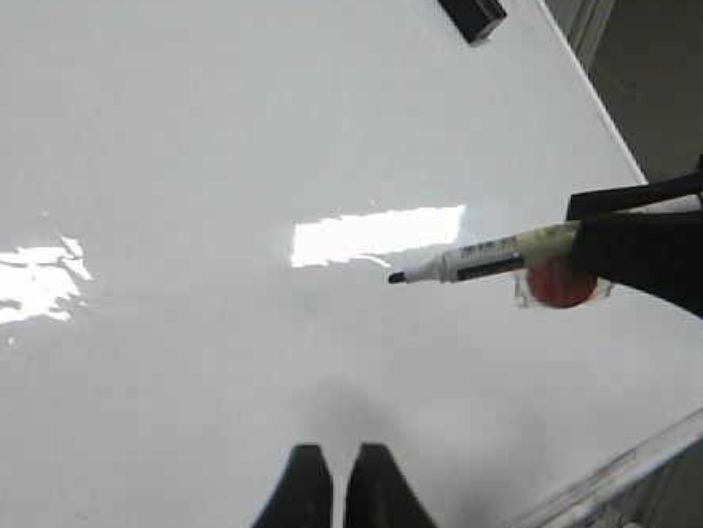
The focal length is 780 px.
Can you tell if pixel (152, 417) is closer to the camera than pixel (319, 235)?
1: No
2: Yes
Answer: 2
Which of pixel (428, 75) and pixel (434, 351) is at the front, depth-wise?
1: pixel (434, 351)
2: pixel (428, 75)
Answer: 1
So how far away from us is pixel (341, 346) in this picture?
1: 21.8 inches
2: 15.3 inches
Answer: 2
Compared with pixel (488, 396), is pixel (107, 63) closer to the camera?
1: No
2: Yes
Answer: 2
